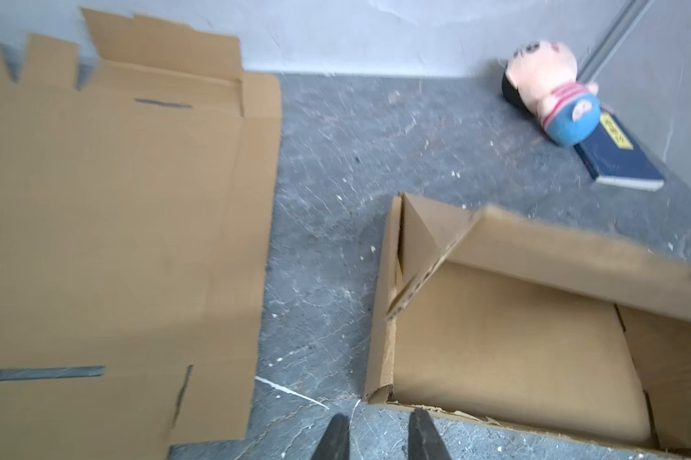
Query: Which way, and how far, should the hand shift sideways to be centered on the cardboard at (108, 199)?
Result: Should be 23.5cm left.
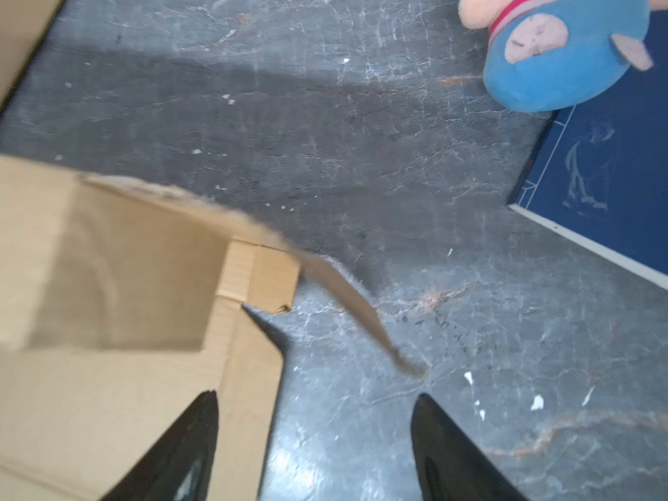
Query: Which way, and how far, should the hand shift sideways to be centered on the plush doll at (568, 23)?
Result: Should be 14.9cm right.
